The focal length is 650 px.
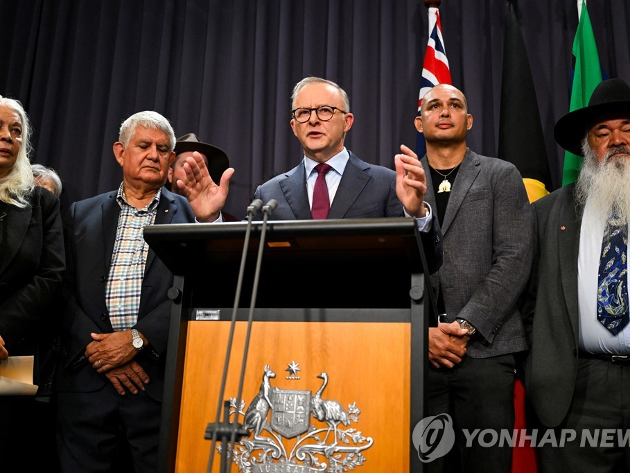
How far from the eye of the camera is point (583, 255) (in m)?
2.66

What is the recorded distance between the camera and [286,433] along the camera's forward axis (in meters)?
1.44

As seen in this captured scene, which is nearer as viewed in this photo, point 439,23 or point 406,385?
point 406,385

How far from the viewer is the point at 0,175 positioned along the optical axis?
8.94ft

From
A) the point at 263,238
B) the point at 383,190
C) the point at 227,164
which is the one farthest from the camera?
the point at 227,164

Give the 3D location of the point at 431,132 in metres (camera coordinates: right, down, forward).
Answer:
(0.53, -0.48, 2.99)

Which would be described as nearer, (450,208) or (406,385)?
(406,385)

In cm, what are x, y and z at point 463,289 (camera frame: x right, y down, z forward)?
(59, 21, 258)

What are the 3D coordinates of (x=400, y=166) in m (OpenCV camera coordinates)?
(0.22, -0.18, 1.70)

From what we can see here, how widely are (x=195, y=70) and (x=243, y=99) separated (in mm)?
421

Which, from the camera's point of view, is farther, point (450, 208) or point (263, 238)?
point (450, 208)

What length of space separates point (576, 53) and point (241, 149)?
210 cm

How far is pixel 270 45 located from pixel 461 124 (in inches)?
72.4

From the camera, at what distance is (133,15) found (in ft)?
15.0

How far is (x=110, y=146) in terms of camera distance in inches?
170

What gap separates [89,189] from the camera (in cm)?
428

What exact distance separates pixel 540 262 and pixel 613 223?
1.07 ft

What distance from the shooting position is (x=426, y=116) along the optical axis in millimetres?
3048

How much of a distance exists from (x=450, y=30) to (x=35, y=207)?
280 centimetres

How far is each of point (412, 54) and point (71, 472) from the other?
3.09 meters

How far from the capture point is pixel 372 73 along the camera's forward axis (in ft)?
13.7

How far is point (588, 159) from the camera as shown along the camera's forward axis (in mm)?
2996

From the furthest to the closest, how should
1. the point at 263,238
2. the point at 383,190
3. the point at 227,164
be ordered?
1. the point at 227,164
2. the point at 383,190
3. the point at 263,238
